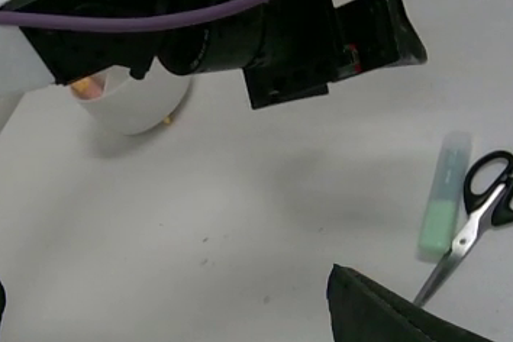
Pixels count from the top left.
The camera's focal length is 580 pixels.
L/R of the green highlighter w.r.t. gripper ... right
the green highlighter range from camera ... 46.9 cm
